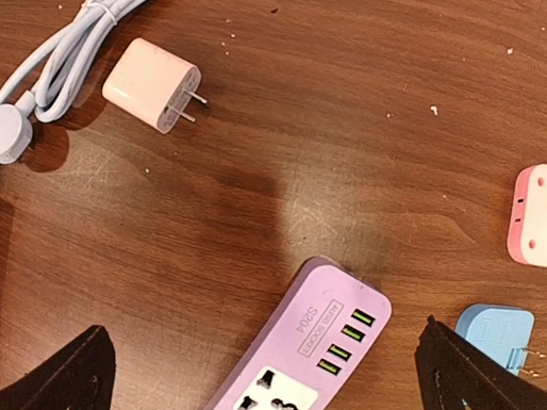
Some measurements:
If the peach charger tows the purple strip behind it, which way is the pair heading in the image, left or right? left
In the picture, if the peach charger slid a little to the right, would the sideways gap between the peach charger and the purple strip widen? no
